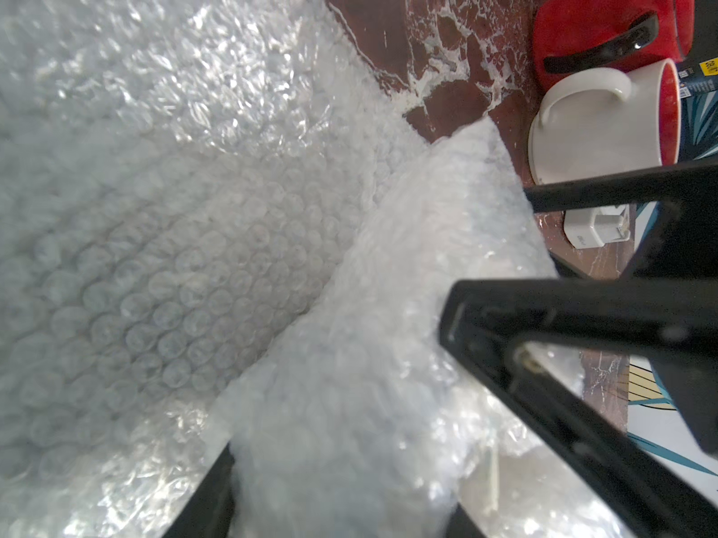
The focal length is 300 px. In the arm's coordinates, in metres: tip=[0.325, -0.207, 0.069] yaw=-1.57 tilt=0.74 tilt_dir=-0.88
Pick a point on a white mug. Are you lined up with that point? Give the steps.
White mug: at (606, 124)
Where the gripper would land, going straight down: (254, 384)
Error right in the image: about 0.257 m
Error up in the image: about 0.148 m
Image right, in the arm's axes = (cos(yaw), sin(yaw)) = (cos(-1.57), sin(-1.57)) = (0.001, -1.000)
Image up, in the arm's axes = (-sin(yaw), cos(yaw)) = (1.000, 0.001)
Move = error right * image right + error up * image up = 0.257 * (0.001, -1.000) + 0.148 * (1.000, 0.001) = (0.148, -0.257) m
Target = tip + move = (0.325, -0.207) + (0.148, -0.257) = (0.473, -0.464) m
Length of the move = sqrt(0.148^2 + (-0.257)^2) = 0.297 m
Lined up (within 0.02 m)? 0.297 >= 0.02, so no
